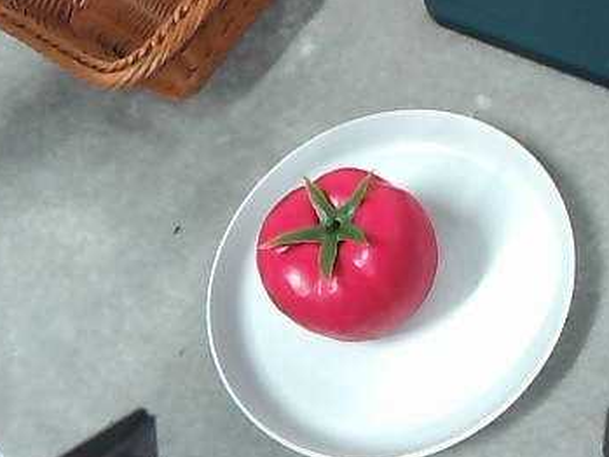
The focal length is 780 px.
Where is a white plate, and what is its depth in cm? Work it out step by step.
Position in the image: (403, 395)
Edges: (208, 287), (571, 287)
Size in pixels = 571 - 208 = 363 px
Physical size ≈ 18.3 cm
Distance = focal length · physical size / size in pixels = 780 · 18.3 / 363 = 39.3 cm
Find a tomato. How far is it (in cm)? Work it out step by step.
Position in the image: (344, 245)
Edges: (271, 212), (423, 297)
Size in pixels = √((423 - 271)² + (297 - 212)²) = 174 px
Physical size ≈ 7.8 cm
Distance = focal length · physical size / size in pixels = 780 · 7.8 / 174 = 35.0 cm
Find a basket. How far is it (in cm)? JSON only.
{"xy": [128, 6], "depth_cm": 54.0}
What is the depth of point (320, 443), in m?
0.36
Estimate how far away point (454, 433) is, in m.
0.34
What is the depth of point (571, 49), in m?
0.41
